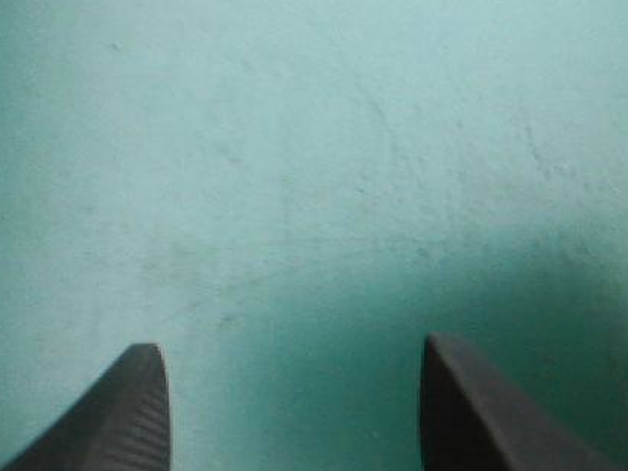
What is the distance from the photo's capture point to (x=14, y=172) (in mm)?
323

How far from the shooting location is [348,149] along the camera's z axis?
0.39 metres

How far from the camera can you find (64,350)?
31.0 cm

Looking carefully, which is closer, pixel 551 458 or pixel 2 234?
pixel 551 458

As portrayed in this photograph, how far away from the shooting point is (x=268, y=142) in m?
0.38

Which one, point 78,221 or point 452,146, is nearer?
point 78,221

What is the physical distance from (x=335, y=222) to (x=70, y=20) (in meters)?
0.16

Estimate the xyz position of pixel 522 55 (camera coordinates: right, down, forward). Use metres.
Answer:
(0.127, -0.111, 0.461)

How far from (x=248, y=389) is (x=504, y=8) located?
28.8cm

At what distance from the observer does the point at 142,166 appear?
0.35m

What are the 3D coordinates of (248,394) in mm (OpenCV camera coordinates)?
(-29, 70, 334)

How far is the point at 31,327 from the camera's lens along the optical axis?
12.09 inches

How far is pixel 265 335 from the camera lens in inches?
13.60

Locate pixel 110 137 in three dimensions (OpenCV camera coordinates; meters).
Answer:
(-0.095, -0.046, 0.345)

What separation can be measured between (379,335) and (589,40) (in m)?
0.26

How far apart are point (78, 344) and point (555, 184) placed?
11.03 inches

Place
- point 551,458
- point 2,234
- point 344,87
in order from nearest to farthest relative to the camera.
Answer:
point 551,458 → point 2,234 → point 344,87

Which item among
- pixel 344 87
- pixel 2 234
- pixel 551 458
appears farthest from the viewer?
pixel 344 87

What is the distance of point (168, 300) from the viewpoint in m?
0.33

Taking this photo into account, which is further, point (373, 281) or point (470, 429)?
point (373, 281)

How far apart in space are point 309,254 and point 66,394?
12.8 centimetres

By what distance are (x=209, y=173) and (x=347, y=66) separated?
0.11m

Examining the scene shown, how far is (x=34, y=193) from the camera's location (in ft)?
1.06
